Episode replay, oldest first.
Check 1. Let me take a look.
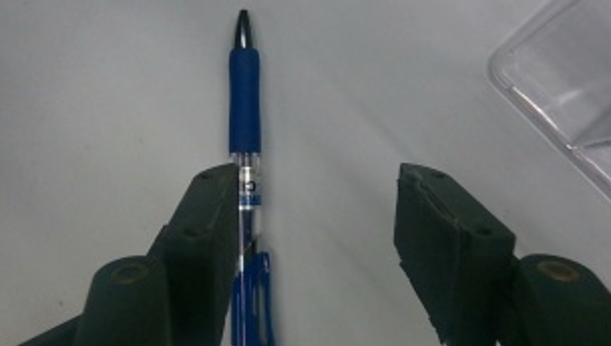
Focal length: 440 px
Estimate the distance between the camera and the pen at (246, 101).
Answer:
15.7 cm, roughly.
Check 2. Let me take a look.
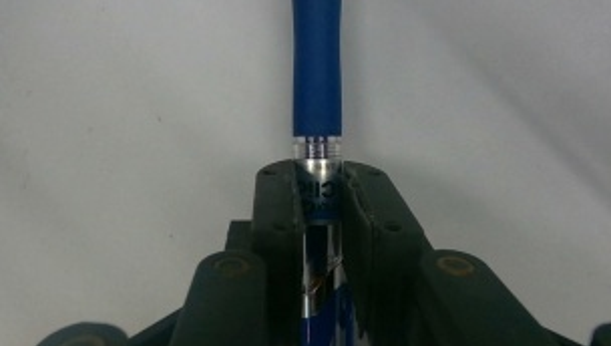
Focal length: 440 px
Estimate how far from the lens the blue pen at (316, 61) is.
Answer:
8.8 cm or so.
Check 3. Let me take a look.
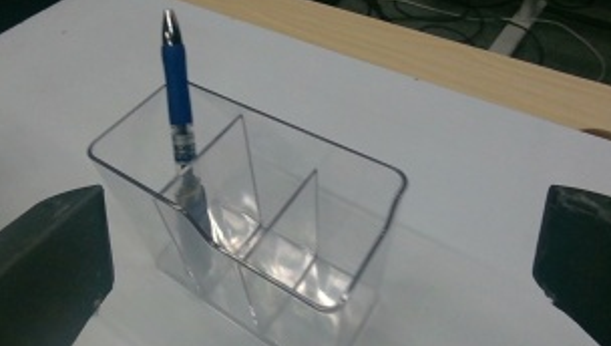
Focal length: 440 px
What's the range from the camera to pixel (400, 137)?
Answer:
Pixel (400, 137) sits about 32.5 cm away.
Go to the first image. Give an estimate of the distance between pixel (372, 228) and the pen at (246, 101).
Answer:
Best guess: 6.5 cm.
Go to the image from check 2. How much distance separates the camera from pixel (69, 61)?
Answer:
Depth: 12.6 cm.
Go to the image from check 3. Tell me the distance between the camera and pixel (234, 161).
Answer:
Close to 22.5 cm.
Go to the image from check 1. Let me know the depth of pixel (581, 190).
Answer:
15.9 cm, roughly.
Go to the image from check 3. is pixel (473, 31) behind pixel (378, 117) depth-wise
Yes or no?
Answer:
yes
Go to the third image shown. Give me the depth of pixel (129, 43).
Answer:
Looks like 41.9 cm.
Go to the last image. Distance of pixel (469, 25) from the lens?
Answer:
Maybe 162.4 cm.
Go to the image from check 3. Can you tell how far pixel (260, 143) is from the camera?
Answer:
I'd say 20.9 cm.
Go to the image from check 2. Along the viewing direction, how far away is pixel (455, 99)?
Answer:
About 11.4 cm.
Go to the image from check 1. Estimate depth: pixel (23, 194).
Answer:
The camera is 17.0 cm from pixel (23, 194).
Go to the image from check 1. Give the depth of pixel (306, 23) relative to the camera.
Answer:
The depth is 16.9 cm.
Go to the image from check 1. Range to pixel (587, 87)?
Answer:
16.1 cm or so.
